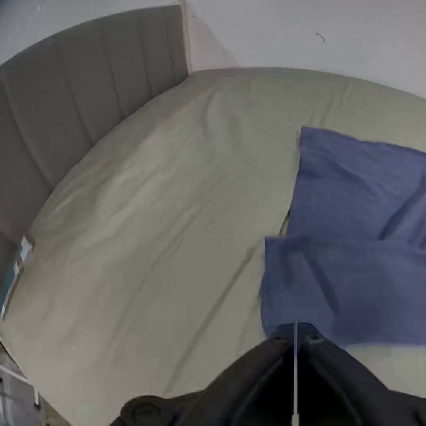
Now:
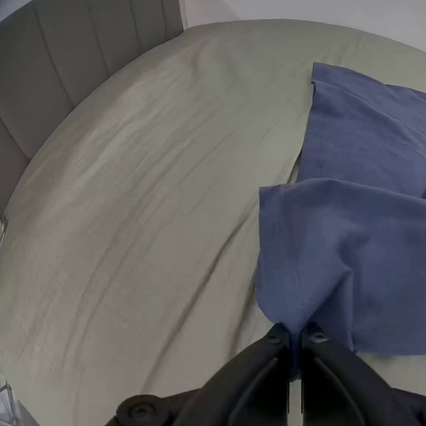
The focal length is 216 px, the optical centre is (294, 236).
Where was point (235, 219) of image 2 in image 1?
[244, 259]
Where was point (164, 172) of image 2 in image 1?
[189, 222]
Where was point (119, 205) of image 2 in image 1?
[154, 244]
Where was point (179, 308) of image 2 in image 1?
[206, 317]
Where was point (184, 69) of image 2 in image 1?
[194, 125]
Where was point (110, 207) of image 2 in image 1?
[146, 245]
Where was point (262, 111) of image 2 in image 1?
[261, 174]
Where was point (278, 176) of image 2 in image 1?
[273, 226]
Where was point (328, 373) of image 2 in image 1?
on the gripper
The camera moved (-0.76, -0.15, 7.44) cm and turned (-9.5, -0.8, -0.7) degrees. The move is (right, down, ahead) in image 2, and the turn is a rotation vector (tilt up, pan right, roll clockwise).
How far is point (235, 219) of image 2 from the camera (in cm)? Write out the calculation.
Same point in image 1: (244, 259)
Lens distortion: small
With the camera's turn undone = (244, 259) rotated by (9.5, 0.8, 0.7) degrees = (247, 222)
Shift in x = 247 - 235 = 12 px
Pixels from centre = 247 - 294 = -47 px
Depth = (focal length · move right - pixels from centre · move ahead) / shift = (216 · (-0.76) - (-47) · 7.44) / 12 = (-164.16 - (-349.68)) / 12 = 185.52 / 12 = 15.5 cm
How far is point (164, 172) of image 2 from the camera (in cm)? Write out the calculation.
Same point in image 1: (189, 222)
Lens distortion: too large to triangulate
Estimated depth ≈ 16.8 cm
